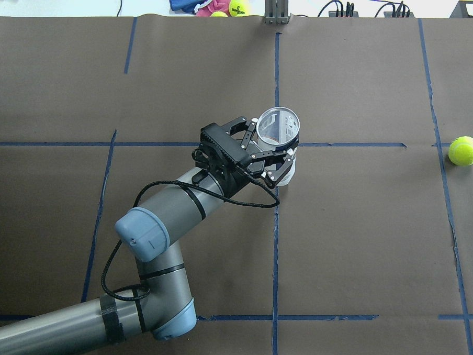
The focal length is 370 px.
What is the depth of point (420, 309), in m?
0.764
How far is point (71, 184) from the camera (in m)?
0.856
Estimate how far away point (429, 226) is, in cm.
82.6
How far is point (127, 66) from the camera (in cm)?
97.6
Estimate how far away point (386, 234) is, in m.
0.819
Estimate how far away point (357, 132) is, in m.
0.909
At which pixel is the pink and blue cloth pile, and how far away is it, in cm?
(198, 8), 115.9 cm
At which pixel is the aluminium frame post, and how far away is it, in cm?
(276, 11), 99.1 cm
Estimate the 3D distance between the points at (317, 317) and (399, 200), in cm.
32.3
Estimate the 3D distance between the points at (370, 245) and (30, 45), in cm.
103.4
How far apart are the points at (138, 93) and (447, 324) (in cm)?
90.4
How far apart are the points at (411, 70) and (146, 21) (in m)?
0.740
